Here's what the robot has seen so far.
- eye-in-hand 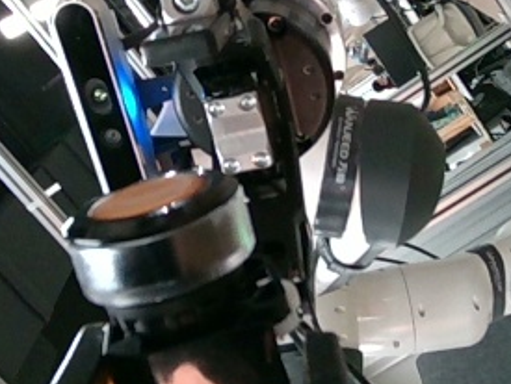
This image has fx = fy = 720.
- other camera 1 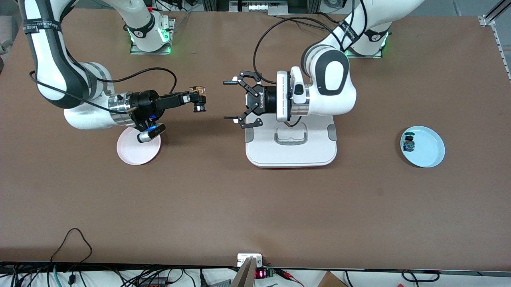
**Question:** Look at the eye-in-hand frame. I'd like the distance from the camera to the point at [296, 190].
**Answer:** 264 mm

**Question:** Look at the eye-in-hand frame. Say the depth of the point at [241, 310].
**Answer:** 145 mm

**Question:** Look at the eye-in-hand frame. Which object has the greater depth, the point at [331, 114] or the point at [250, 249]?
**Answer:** the point at [331, 114]

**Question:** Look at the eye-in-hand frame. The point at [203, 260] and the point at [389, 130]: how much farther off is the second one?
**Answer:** 221 mm

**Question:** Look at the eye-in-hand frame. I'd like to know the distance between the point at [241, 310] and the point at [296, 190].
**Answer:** 123 mm

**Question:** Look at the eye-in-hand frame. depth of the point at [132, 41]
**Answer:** 281 mm

